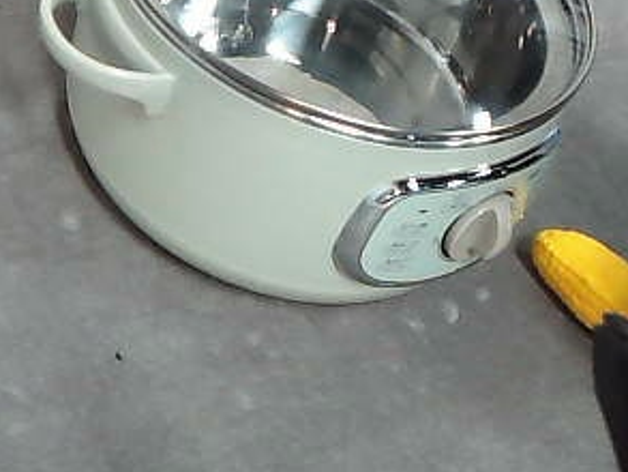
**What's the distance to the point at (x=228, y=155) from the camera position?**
40.0cm

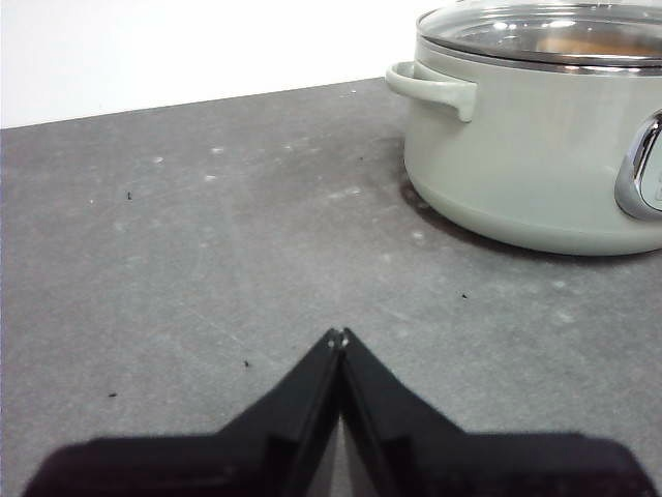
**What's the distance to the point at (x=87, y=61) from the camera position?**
62.8cm

